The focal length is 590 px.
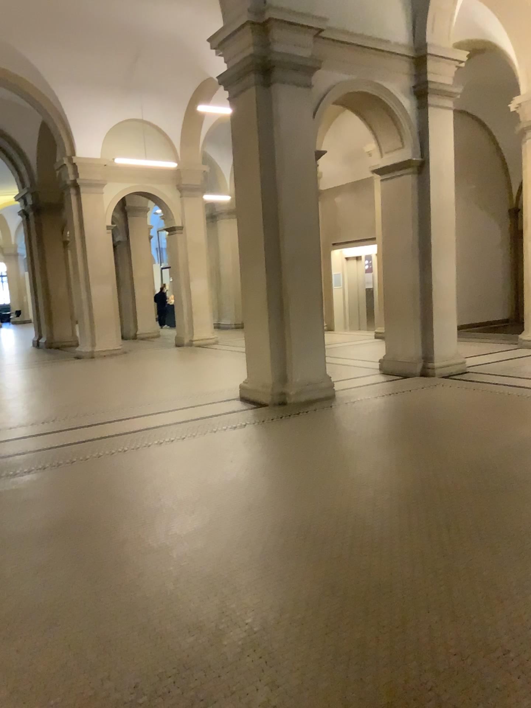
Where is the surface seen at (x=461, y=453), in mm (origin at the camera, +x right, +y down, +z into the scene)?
(1594, 866, 4738)

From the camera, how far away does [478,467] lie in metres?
4.43

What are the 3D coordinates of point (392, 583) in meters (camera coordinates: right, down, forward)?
(0.64, 1.19, 2.94)

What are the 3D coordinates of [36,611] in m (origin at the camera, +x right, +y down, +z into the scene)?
(-1.12, 1.30, 2.88)

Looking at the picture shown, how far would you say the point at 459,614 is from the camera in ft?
8.70

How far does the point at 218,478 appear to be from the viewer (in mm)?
4637

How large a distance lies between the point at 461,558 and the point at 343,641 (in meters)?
0.98

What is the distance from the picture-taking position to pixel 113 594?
9.80 ft

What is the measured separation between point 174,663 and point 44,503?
231cm

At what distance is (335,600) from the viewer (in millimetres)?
2822

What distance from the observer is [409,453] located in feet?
15.9

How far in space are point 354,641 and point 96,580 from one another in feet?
4.71

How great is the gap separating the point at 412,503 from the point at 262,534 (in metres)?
1.04

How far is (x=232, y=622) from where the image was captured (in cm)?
269

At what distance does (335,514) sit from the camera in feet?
12.5

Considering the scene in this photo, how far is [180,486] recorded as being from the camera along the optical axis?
450cm
